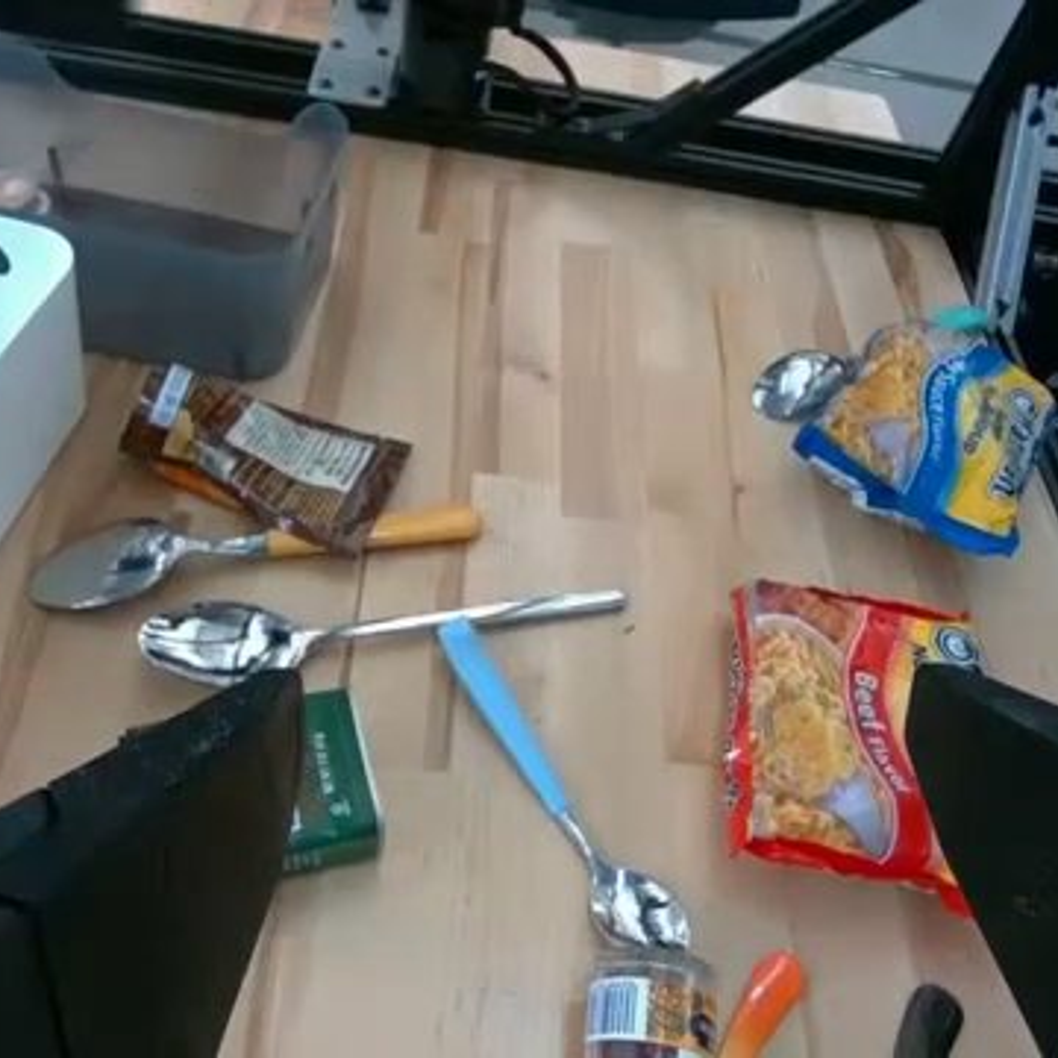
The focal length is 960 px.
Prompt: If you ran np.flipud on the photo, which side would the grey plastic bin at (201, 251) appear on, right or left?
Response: left

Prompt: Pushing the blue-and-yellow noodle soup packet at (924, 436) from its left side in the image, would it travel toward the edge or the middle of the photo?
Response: the edge

